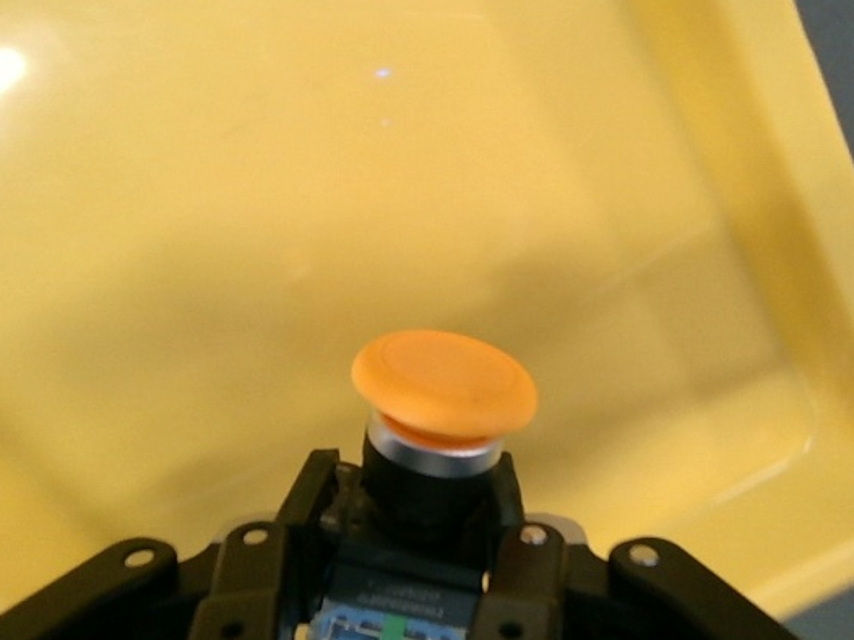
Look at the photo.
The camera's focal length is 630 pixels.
> Ignoring horizontal offset, is the yellow-capped button down or up from the yellow tray located at x=297, y=121 in the frame?
Down.
> Would the yellow-capped button be narrow enough to fit between fingers spread 5 cm apart? True or false?
True.
> For the yellow-capped button to end up at the yellow tray located at x=297, y=121, does it shift right or left?
Left.
